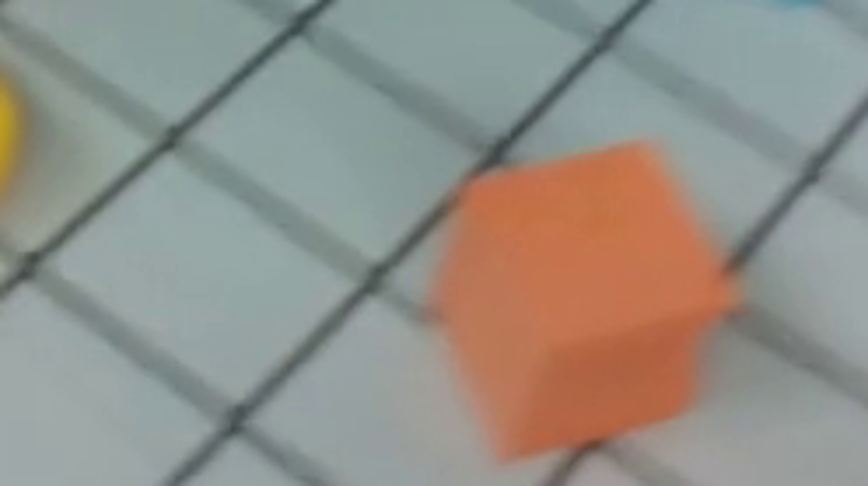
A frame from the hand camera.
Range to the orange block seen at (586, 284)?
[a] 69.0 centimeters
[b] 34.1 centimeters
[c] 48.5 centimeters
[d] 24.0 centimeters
b

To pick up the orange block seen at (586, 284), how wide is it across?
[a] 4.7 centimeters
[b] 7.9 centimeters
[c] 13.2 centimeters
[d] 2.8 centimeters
a

